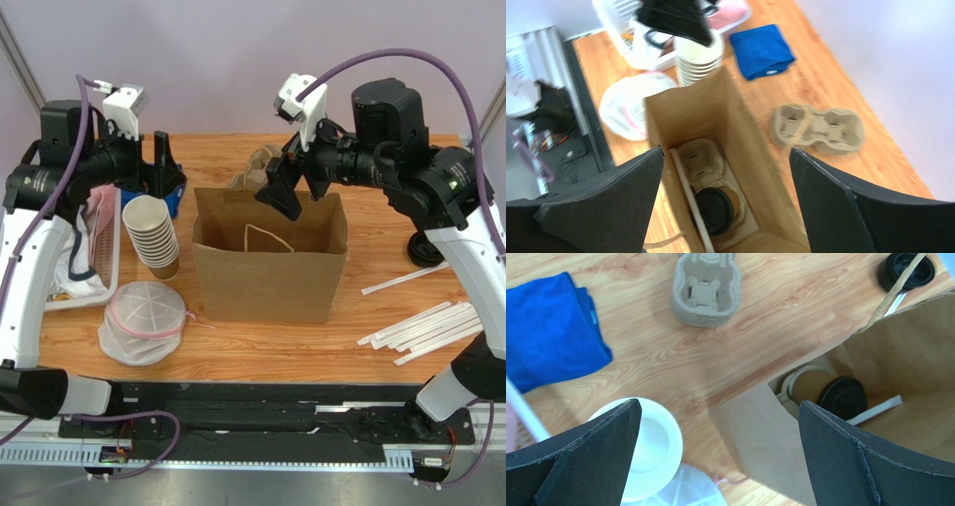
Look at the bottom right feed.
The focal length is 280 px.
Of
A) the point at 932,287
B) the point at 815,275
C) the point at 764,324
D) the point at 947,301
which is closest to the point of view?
the point at 947,301

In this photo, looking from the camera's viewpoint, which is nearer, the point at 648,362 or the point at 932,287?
the point at 648,362

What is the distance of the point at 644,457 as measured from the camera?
1.057ft

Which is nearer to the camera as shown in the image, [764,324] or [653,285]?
[653,285]

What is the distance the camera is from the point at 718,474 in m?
0.479

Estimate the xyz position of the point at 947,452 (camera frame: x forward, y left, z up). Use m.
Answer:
(0.260, -0.196, -0.066)

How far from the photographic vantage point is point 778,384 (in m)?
0.506

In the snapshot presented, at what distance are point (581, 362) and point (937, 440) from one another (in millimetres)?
469

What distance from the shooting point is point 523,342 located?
0.408 m

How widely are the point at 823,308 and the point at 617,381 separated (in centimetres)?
42.5

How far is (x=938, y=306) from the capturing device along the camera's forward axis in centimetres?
33.2

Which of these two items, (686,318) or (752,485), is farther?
(752,485)

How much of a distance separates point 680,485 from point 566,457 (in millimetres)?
375

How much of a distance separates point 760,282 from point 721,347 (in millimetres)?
160

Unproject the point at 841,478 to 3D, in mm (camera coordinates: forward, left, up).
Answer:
(98, -38, -34)

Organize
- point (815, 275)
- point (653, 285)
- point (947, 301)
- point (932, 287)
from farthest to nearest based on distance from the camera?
point (932, 287), point (815, 275), point (653, 285), point (947, 301)

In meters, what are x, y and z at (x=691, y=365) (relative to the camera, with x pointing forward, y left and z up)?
(0.497, 0.070, 0.026)

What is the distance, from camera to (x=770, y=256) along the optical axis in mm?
570

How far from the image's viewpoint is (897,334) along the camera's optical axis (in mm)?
401

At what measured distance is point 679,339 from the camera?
498 mm

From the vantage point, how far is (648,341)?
0.484 metres

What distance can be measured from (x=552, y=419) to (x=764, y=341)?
0.386 meters

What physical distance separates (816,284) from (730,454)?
1.262ft
